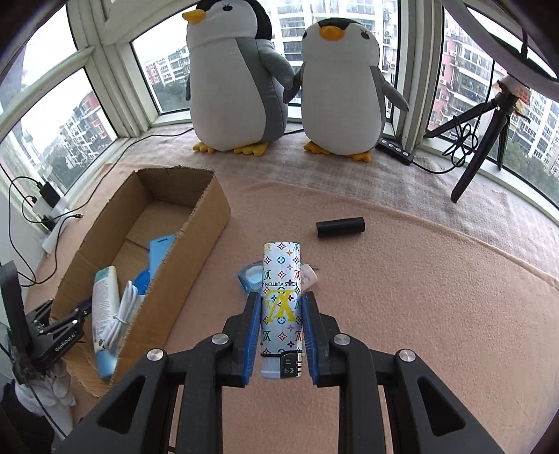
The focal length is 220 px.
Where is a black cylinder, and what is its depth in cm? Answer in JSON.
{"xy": [340, 226], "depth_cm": 21.7}
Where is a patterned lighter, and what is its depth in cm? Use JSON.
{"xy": [281, 279], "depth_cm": 11.8}
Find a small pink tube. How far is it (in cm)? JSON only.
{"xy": [309, 279], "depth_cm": 18.6}
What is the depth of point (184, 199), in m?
0.266
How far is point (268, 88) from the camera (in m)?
0.262
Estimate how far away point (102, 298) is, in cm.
17.9
